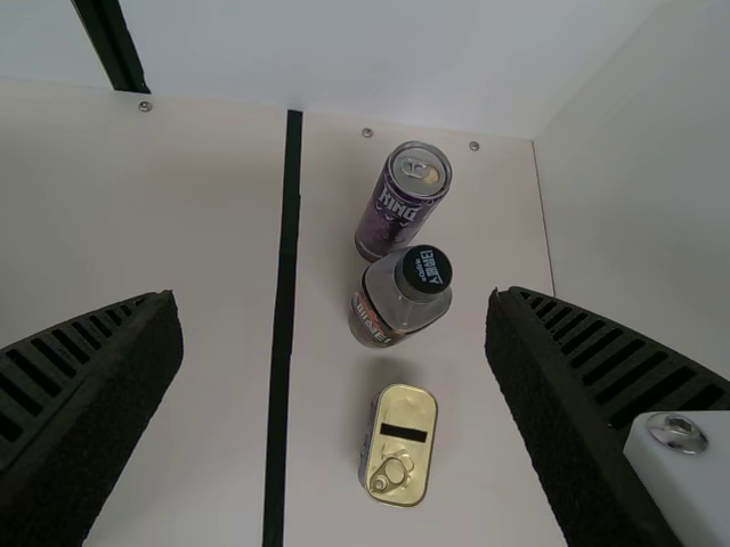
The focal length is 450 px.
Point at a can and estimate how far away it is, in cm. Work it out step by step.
Pixel: (404, 201)
Edges: (375, 184), (424, 221)
Size in pixels = √((424 - 375)² + (221 - 184)²) = 61 px
Physical size ≈ 5.4 cm
Depth = focal length × physical size / size in pixels = 450 × 5.4 / 61 = 39.8 cm
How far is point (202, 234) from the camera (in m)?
0.469
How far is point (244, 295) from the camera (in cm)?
45.6
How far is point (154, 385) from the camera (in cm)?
9.9
